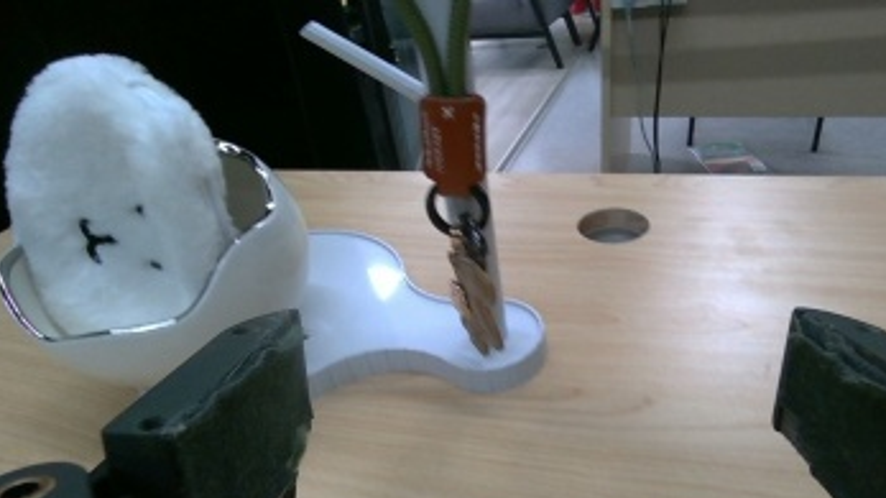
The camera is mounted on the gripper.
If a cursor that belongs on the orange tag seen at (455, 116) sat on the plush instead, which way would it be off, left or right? left
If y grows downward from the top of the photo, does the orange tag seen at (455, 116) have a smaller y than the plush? yes
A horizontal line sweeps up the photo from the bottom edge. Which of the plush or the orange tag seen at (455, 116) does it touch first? the plush
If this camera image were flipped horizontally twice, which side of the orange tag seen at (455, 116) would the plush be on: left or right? left
